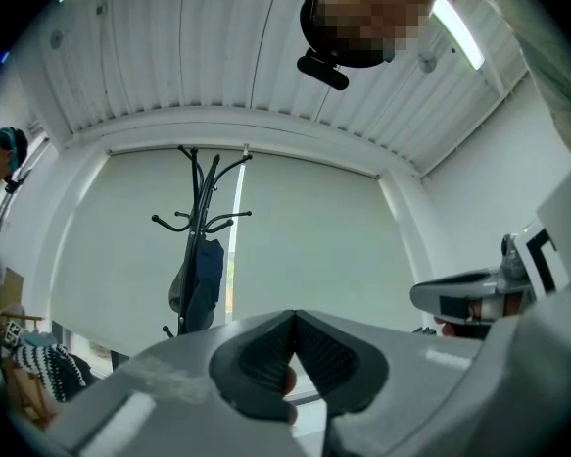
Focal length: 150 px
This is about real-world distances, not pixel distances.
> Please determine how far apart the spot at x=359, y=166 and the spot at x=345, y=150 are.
1.0 feet
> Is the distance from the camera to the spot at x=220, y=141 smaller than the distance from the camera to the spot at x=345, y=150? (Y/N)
Y
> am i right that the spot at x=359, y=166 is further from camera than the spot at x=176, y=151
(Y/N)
Y
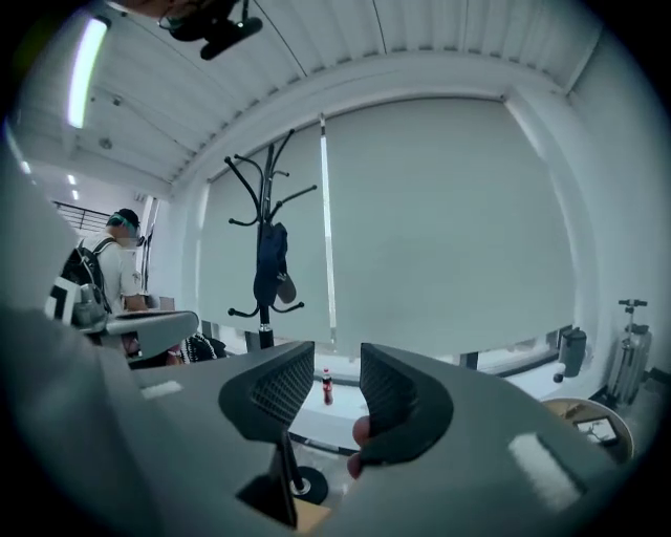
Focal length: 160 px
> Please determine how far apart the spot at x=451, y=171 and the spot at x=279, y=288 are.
3.9 feet
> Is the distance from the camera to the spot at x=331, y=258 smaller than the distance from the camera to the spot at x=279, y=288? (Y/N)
N
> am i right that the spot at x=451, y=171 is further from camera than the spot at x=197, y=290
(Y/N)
N
